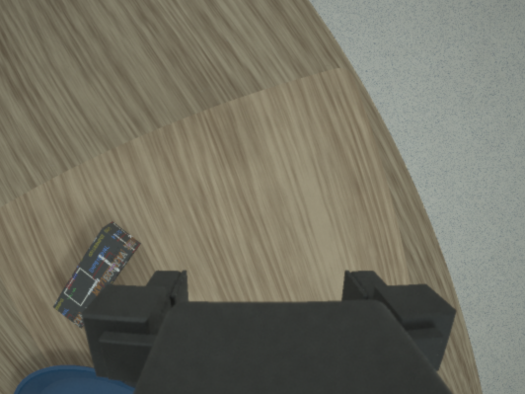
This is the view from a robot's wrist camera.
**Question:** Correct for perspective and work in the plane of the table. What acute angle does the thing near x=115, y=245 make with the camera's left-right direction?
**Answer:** approx. 50°

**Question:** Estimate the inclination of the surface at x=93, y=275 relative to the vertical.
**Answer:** approx. 90°

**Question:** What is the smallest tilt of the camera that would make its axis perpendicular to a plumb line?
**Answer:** approx. 80°

